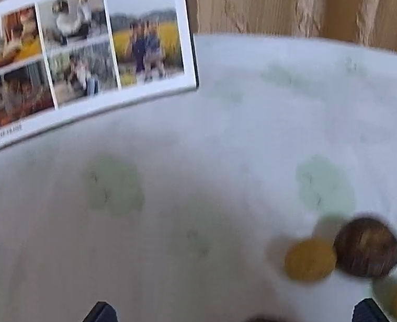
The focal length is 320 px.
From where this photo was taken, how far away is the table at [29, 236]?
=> about 19.2 cm
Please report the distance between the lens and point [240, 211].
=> about 20.2 cm
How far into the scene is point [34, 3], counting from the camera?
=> about 24.8 cm
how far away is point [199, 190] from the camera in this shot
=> about 21.9 cm
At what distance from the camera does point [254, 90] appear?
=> about 33.5 cm
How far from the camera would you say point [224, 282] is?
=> about 16.3 cm
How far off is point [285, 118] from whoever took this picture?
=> about 28.8 cm
